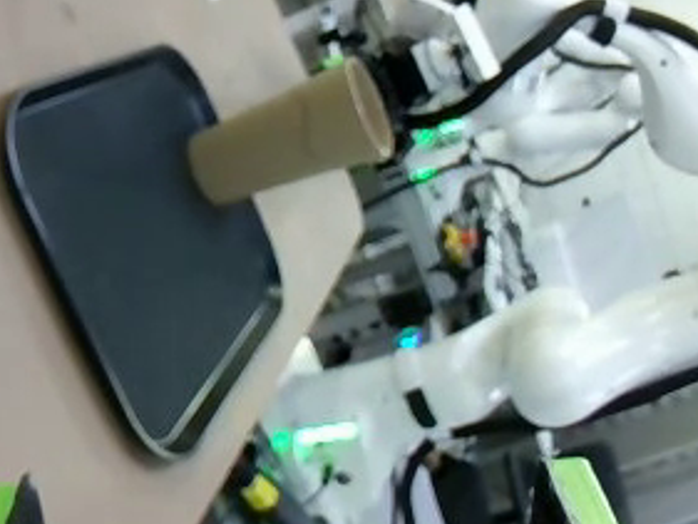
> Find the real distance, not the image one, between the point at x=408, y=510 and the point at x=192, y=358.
62.8 centimeters
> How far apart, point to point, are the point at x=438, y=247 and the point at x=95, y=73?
199.9 centimeters
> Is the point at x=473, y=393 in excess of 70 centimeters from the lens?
Yes
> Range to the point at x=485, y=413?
110.4 centimeters
